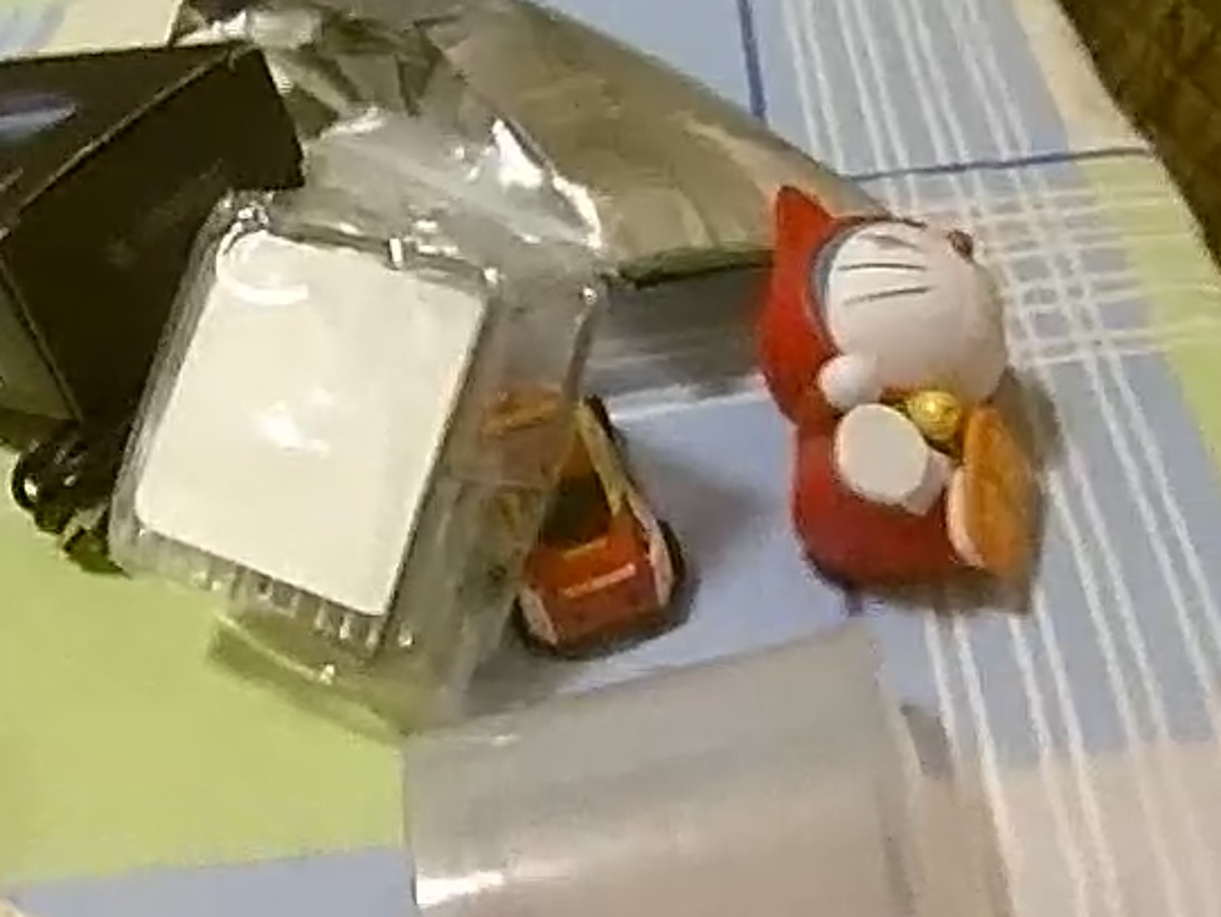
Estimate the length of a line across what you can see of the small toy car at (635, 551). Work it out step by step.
Real size ≈ 2.8 cm
Edges: (545, 519), (691, 572)
Size in pixels = √((691 − 545)² + (572 − 519)²) = 155 px
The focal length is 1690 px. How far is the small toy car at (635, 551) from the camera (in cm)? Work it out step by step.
Depth = focal length × real size ÷ size in pixels = 1690 × 2.8 ÷ 155 = 30.5 cm
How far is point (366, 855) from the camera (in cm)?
27.3
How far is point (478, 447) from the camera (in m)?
0.27
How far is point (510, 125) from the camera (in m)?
0.34
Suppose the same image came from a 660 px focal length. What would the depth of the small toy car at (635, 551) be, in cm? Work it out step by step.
Depth = focal length × real size ÷ size in pixels = 660 × 2.8 ÷ 155 = 11.9 cm
